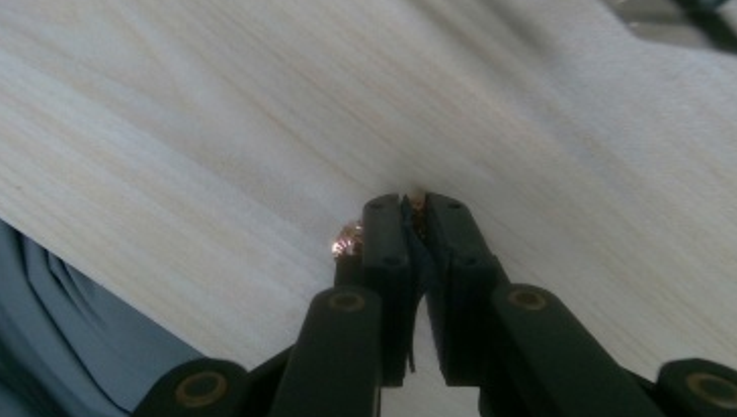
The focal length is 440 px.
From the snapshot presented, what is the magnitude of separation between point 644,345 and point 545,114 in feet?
0.219

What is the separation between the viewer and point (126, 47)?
0.108m

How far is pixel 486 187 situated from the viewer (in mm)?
107

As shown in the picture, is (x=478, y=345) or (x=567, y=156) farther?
(x=567, y=156)

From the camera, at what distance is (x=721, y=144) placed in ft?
0.317

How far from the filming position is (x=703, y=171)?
99 mm

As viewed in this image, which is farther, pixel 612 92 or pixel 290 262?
pixel 290 262

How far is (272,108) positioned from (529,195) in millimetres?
66

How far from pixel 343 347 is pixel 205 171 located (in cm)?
7.3

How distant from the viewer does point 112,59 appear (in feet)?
0.360

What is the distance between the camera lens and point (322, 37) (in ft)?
0.333

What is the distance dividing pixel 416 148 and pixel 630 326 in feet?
0.237

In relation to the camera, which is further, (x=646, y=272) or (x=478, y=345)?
(x=646, y=272)

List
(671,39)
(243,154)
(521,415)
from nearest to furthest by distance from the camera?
(521,415)
(671,39)
(243,154)

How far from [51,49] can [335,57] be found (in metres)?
0.074

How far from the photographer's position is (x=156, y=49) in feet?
0.352

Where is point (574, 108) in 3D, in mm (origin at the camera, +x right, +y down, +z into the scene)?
(47, -23, 99)

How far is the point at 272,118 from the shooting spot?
0.357 ft

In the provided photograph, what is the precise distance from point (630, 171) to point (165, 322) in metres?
0.133

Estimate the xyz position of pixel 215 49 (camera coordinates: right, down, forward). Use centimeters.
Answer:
(-3.7, -3.8, 10.6)

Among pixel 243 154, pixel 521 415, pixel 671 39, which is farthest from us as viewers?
pixel 243 154

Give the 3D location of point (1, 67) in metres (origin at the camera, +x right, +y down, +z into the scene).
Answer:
(-0.096, -0.037, 0.114)

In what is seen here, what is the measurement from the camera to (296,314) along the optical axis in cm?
12.5
